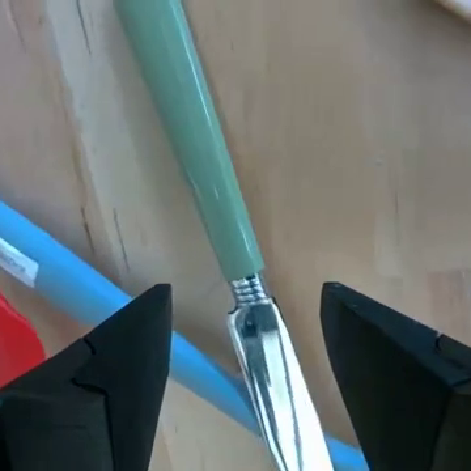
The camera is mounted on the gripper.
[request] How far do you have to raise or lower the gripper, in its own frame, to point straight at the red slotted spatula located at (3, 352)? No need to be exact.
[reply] down by 0.04 m
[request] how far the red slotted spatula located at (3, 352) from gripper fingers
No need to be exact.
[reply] 0.11 m
